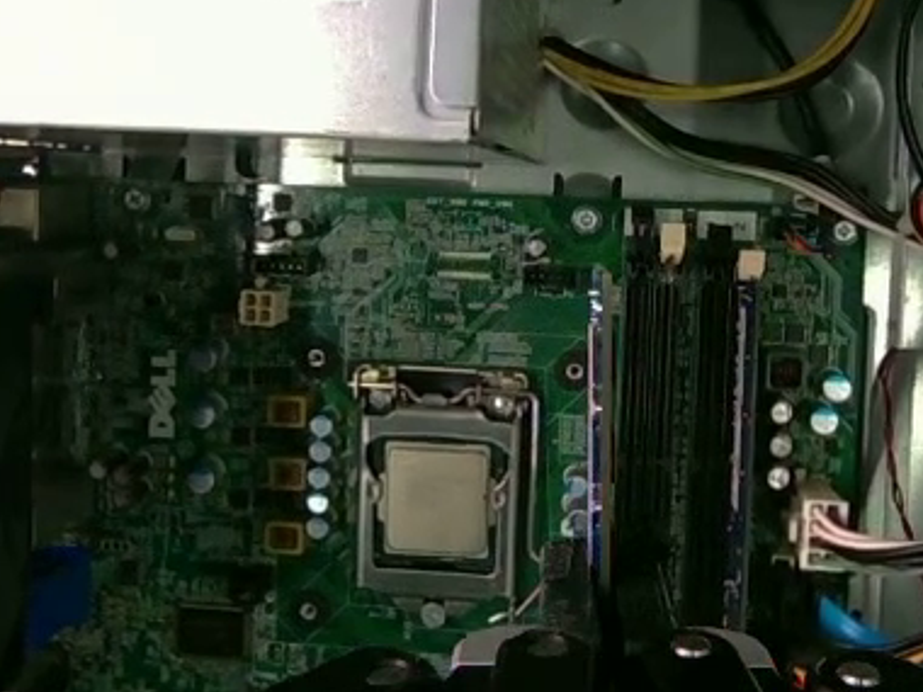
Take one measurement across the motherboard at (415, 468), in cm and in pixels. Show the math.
True size ≈ 22.8 cm
Opposite edges: (71, 468), (856, 468)
Apparent size = 856 - 71 = 785 px
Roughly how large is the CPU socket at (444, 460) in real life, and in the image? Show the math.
True size ≈ 6.6 cm
Opposite edges: (444, 367), (444, 598)
Apparent size = 598 - 367 = 231 px
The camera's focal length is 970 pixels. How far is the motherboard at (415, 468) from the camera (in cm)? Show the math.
Depth = focal length * true size / apparent size = 970 * 22.8 / 785 = 28.2 cm
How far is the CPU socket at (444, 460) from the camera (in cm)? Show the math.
Depth = focal length * true size / apparent size = 970 * 6.6 / 231 = 27.7 cm
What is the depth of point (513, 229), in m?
0.277
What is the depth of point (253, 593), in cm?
28.1
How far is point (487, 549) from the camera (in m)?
0.273
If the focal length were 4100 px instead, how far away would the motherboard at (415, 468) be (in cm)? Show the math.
Depth = focal length * true size / apparent size = 4100 * 22.8 / 785 = 119.1 cm
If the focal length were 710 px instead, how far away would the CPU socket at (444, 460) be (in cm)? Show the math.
Depth = focal length * true size / apparent size = 710 * 6.6 / 231 = 20.3 cm
